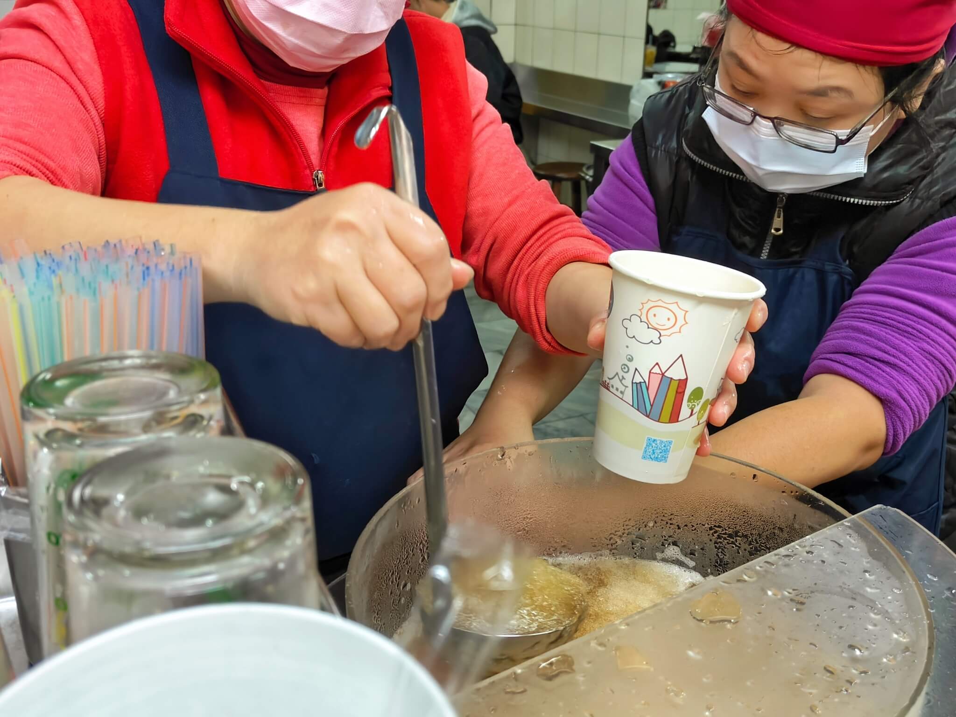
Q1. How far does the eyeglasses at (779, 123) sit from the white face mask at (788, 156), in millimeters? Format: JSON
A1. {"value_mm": 31}

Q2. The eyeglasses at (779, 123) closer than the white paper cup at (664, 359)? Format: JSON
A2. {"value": false}

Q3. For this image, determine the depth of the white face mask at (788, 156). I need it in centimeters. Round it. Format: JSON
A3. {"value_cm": 86}

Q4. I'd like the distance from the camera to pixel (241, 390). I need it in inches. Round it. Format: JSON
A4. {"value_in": 29}

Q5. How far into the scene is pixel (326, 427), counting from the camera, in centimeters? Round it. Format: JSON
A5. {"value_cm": 76}

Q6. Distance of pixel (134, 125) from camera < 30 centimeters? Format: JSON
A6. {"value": false}

